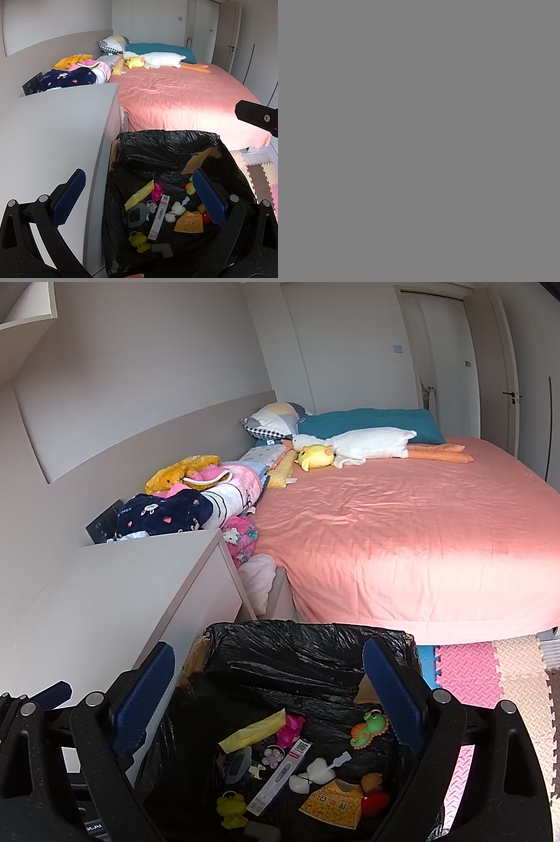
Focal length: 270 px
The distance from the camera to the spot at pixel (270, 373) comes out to 2.26 meters.
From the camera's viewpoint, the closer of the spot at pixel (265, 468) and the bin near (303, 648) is the bin near (303, 648).
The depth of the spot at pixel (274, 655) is 0.39 meters.
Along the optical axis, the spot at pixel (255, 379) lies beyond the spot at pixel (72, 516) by 1.36 meters.
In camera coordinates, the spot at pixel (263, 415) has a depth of 1.69 meters.
